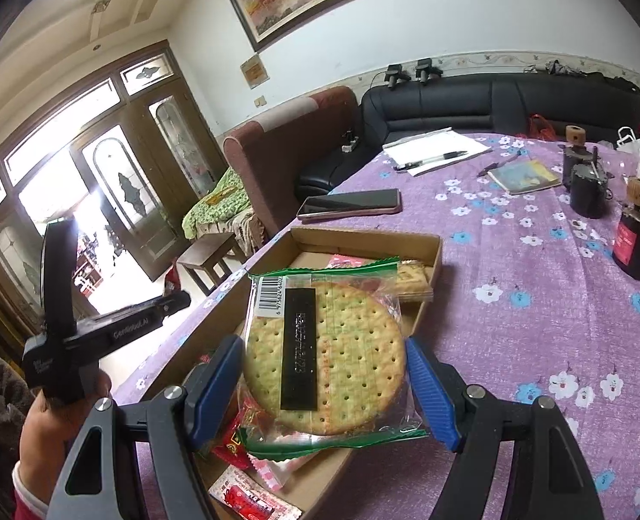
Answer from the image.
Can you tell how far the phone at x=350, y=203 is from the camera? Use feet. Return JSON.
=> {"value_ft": 1.3}
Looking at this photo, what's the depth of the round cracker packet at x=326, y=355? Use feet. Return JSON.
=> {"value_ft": 0.4}
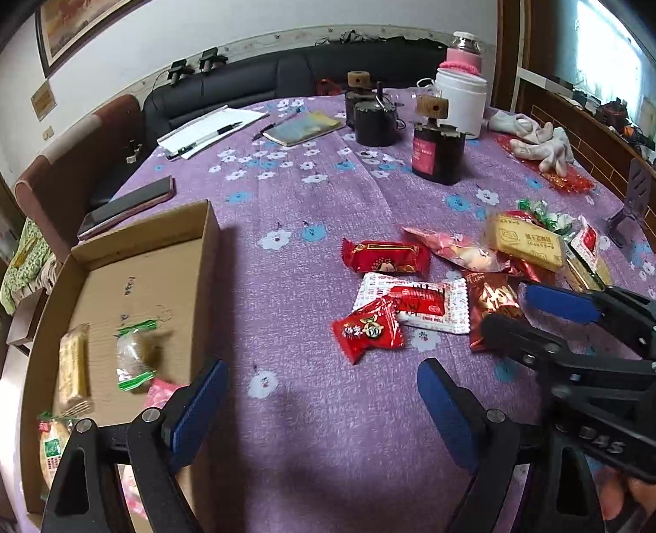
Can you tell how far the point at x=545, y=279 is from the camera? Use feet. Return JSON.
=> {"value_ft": 0.5}
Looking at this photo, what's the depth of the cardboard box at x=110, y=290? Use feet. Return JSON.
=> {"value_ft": 0.7}
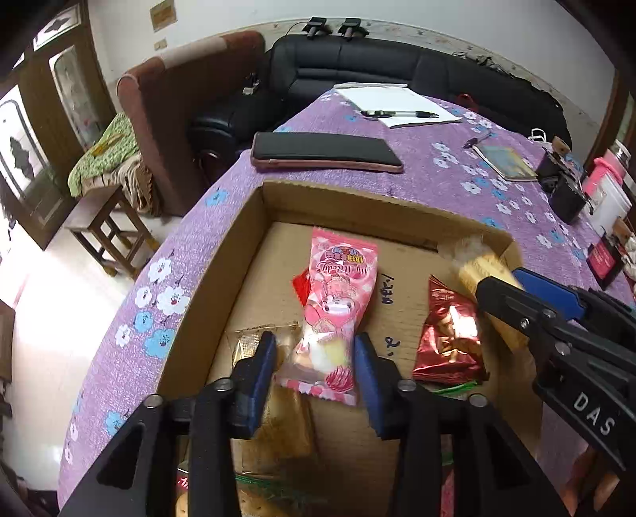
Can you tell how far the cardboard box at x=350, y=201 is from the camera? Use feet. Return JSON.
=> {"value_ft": 0.5}
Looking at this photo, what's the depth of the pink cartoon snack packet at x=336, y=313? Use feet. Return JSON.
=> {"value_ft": 0.4}
